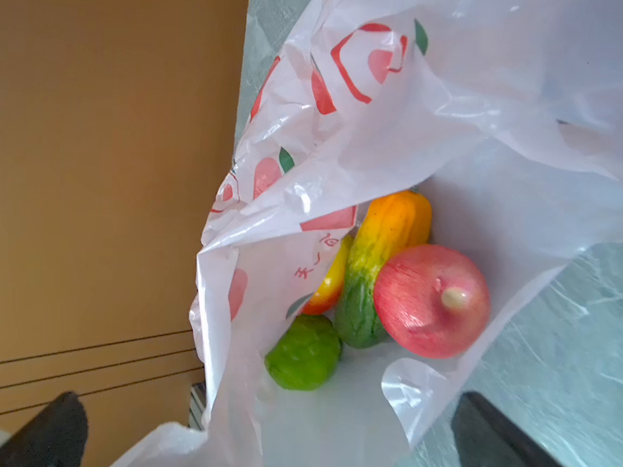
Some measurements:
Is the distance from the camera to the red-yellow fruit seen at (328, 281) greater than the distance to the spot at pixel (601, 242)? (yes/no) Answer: yes
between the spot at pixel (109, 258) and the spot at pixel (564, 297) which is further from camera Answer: the spot at pixel (109, 258)
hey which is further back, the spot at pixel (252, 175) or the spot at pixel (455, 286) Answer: the spot at pixel (252, 175)
